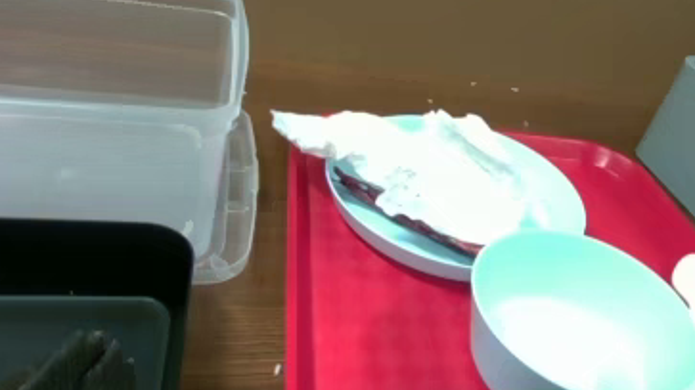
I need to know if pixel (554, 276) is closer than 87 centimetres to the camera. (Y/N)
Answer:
Y
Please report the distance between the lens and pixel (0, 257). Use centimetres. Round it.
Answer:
31 centimetres
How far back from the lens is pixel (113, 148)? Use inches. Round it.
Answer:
15 inches
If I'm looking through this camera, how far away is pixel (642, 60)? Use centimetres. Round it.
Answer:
65 centimetres
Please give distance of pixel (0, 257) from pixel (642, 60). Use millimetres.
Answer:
623 millimetres
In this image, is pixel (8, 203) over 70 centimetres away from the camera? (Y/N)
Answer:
N
